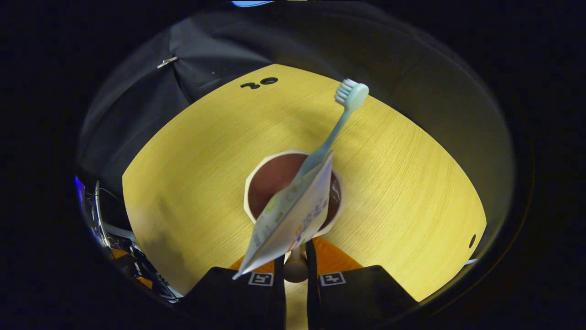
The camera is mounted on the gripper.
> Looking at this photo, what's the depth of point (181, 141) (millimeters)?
approximately 310 millimeters
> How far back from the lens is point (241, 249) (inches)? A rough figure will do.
approximately 7 inches
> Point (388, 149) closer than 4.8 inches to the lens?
no
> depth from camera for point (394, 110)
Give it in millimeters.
approximately 295 millimeters
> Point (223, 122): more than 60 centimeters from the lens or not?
no
